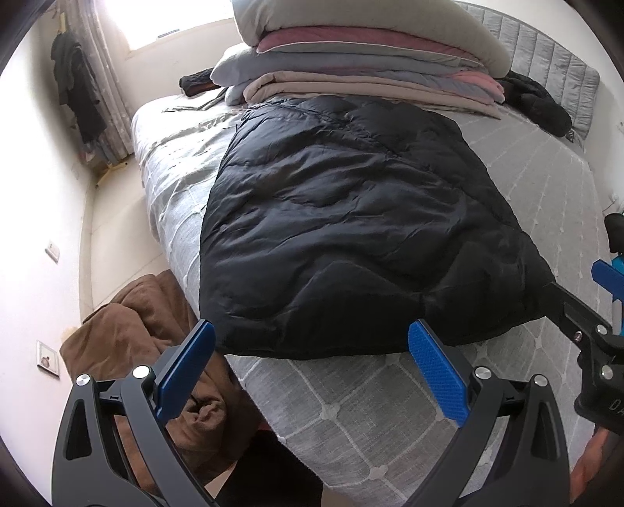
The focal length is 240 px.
large black puffer coat (x, y): [351, 218]
grey quilted bed in frame: yes
measured depth of the spot at [362, 444]: 143 millimetres
Euclidean distance the spot at [451, 83] to the spot at [197, 174]: 807 millimetres
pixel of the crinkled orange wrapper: no crinkled orange wrapper in this image
